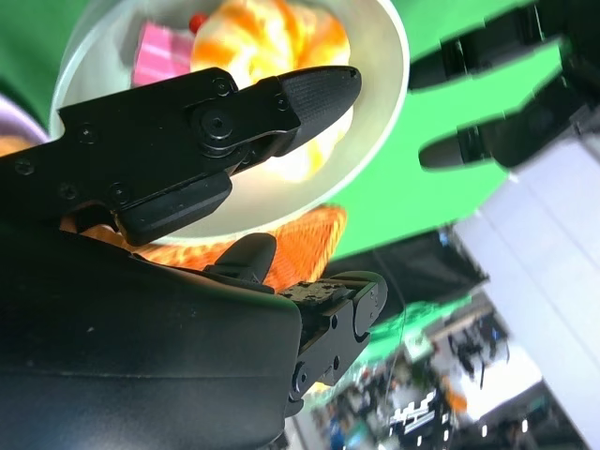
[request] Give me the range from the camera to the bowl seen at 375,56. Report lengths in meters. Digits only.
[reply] 0.247
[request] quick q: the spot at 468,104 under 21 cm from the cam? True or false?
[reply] false
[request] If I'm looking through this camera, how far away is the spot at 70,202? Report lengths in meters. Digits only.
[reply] 0.064
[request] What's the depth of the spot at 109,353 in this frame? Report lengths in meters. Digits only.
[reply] 0.050
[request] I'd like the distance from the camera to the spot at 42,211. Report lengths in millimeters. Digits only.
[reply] 61
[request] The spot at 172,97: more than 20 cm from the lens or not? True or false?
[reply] false
